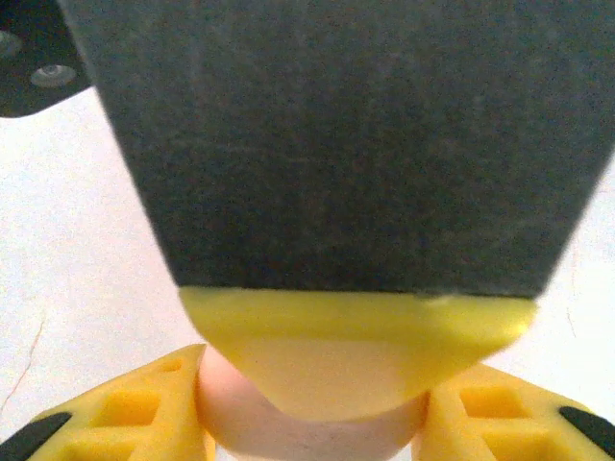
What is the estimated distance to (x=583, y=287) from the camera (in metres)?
0.228

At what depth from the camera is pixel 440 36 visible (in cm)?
3.2

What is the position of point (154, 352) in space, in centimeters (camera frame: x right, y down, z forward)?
(-10.5, 8.4, 25.6)

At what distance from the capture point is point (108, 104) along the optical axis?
36mm

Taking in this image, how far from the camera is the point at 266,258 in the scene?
1.54 inches

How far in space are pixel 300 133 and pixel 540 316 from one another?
24.5 centimetres

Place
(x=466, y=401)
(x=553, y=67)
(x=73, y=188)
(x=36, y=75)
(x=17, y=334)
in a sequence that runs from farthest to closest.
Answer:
(x=73, y=188), (x=17, y=334), (x=36, y=75), (x=466, y=401), (x=553, y=67)

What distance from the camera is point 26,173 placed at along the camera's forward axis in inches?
13.62

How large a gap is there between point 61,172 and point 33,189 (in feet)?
0.096

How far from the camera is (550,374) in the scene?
21.2cm

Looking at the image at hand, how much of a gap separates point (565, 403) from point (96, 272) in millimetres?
308

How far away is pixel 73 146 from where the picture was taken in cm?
34.9

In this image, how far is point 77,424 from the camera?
0.195ft

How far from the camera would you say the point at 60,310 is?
282 mm

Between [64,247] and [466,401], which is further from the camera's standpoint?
[64,247]

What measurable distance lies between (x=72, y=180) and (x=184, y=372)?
0.324 metres

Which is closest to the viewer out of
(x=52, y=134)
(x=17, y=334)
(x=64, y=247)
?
(x=17, y=334)

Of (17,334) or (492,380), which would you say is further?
(17,334)

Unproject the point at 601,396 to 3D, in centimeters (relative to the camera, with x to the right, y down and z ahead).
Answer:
(16.0, 9.1, 20.4)

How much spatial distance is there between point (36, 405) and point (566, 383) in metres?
0.335

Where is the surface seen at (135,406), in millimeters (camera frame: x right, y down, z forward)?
(-32, 32, 69)

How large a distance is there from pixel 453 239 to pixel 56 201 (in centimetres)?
37.2

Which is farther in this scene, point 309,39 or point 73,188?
point 73,188
